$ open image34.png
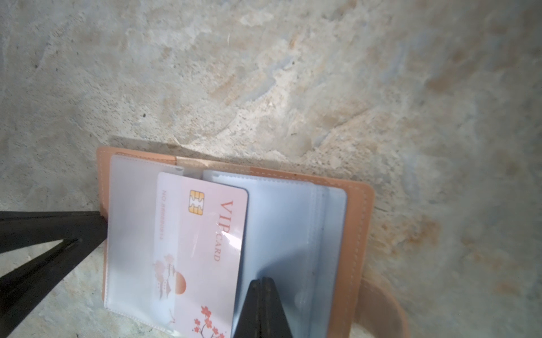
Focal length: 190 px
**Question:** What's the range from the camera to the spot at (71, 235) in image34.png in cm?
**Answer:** 10.7

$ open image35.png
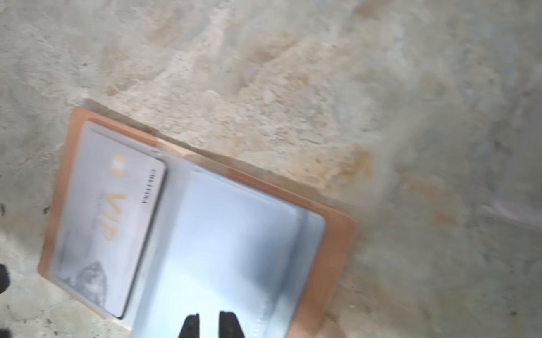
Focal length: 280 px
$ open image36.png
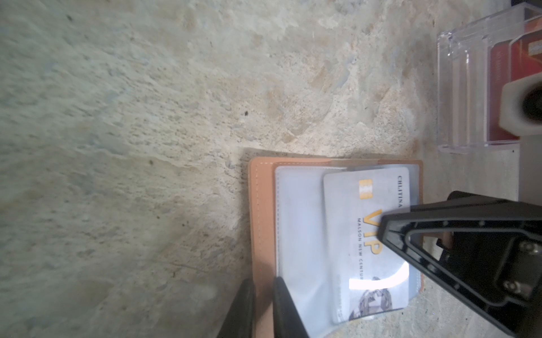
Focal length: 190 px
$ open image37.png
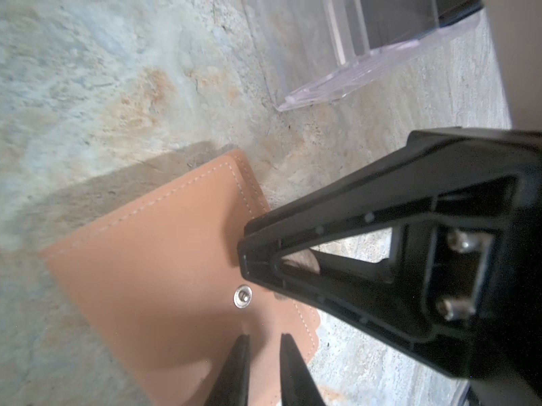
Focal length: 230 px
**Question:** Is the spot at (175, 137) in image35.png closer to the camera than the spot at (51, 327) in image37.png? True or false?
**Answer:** false

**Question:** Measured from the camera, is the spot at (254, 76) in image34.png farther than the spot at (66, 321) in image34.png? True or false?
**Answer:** false

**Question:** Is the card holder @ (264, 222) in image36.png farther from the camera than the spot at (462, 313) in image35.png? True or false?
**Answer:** false

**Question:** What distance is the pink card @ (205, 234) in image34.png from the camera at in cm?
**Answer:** 10.6

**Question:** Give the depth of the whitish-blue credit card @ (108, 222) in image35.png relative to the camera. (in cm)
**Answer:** 14.1

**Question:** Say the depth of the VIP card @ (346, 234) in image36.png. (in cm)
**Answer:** 11.7

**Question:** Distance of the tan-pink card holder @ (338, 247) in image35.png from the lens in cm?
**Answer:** 12.5

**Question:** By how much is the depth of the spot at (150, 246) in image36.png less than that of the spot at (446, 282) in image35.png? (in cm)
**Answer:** 4.3

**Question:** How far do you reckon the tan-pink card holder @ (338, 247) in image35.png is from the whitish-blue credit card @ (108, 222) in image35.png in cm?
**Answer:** 11.9

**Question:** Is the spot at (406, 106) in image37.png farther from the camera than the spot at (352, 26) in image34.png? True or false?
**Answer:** true

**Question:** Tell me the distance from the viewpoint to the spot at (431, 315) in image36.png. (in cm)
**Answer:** 18.0

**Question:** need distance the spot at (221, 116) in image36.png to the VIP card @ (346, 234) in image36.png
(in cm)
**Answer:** 9.7

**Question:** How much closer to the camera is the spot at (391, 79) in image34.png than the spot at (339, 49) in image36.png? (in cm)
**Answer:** 4.0

